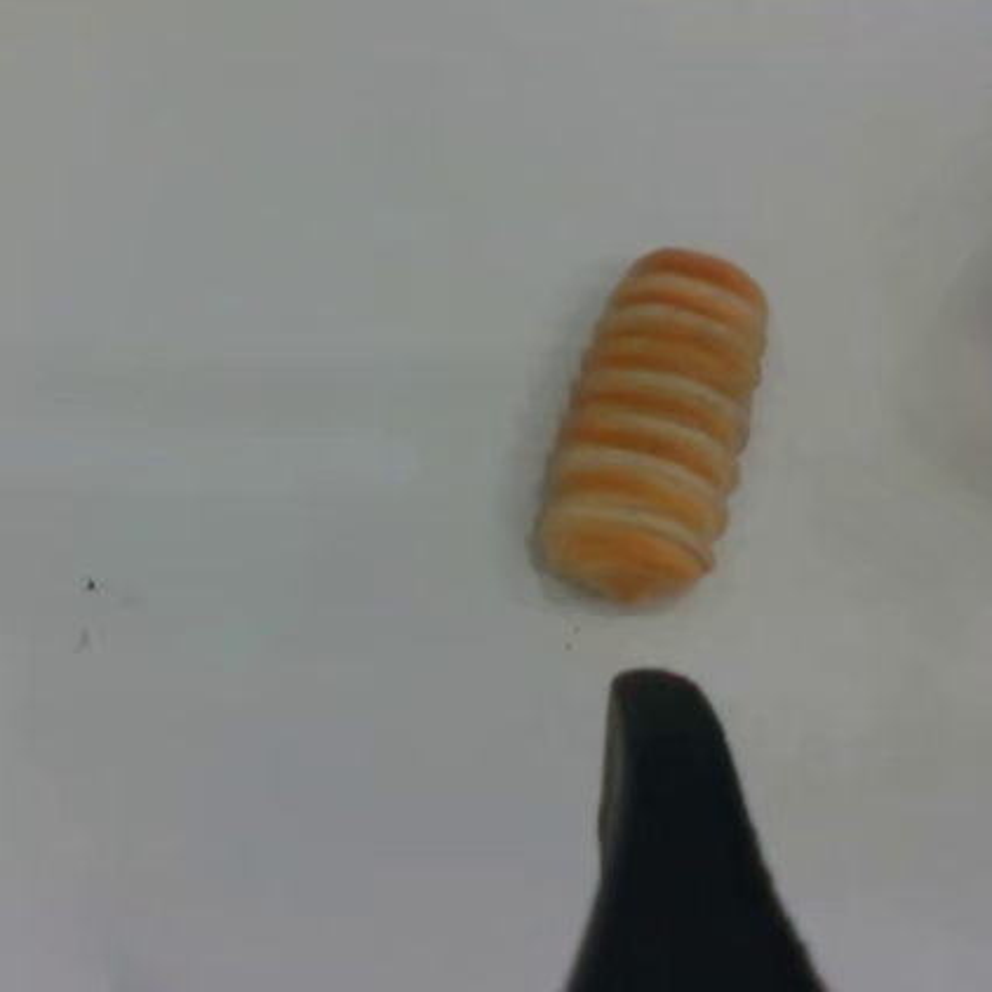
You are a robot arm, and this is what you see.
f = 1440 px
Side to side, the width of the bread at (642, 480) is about 6.2 cm.
